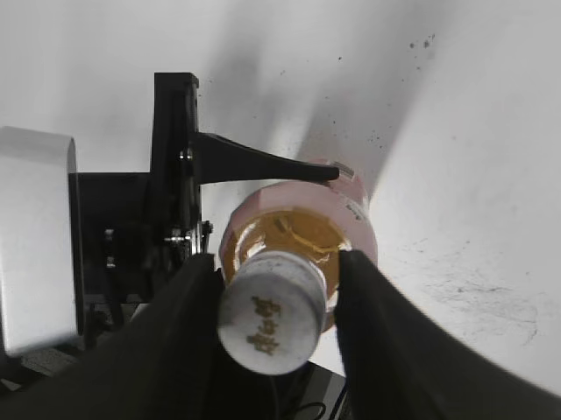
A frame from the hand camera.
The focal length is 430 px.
(1) displacement to the cap @ (271, 320), fingertip origin, gripper axes
No need to be exact.
Solution: Left by 0 cm, down by 0 cm and back by 1 cm.
